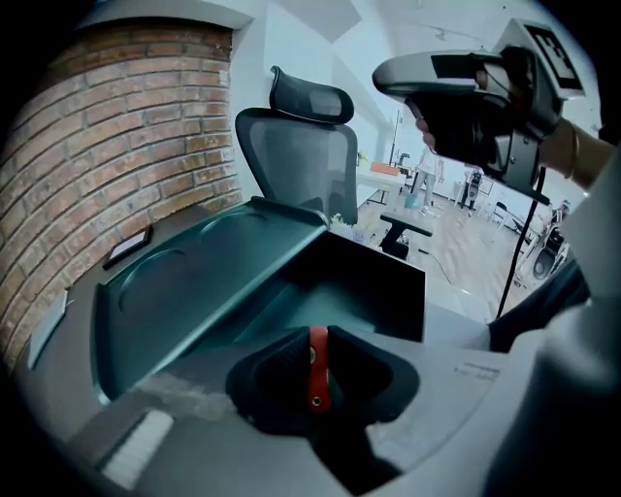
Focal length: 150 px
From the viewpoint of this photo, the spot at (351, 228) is 0.43 metres away.
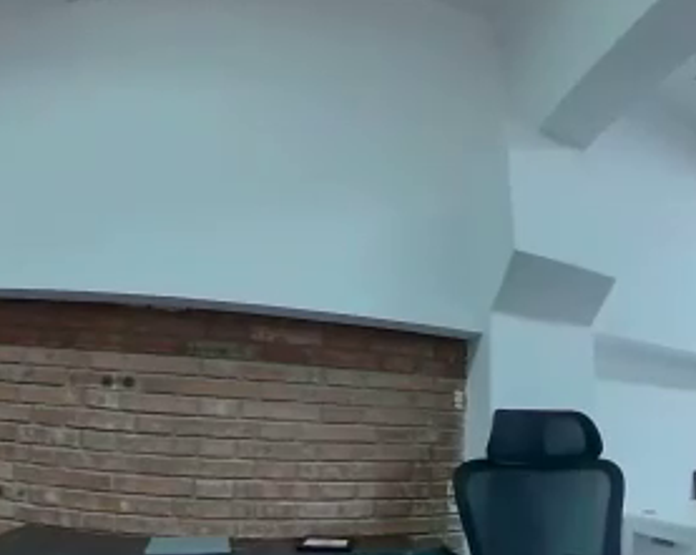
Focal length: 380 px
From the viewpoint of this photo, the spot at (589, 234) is 1.07 metres away.
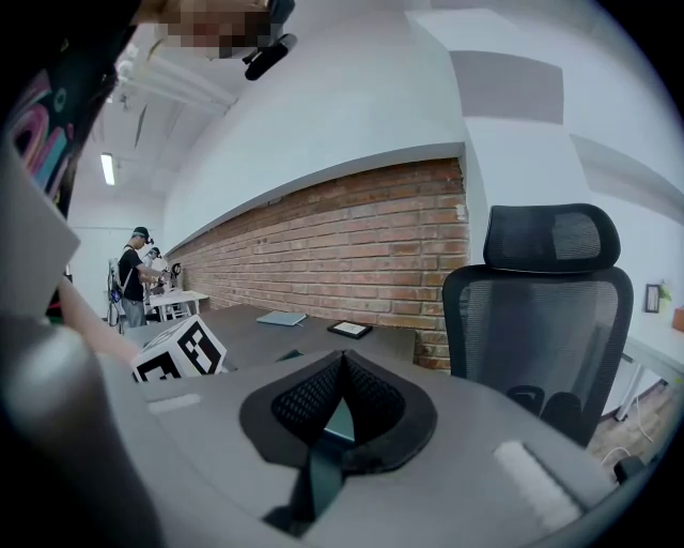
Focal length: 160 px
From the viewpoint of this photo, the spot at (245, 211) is 0.99 metres away.
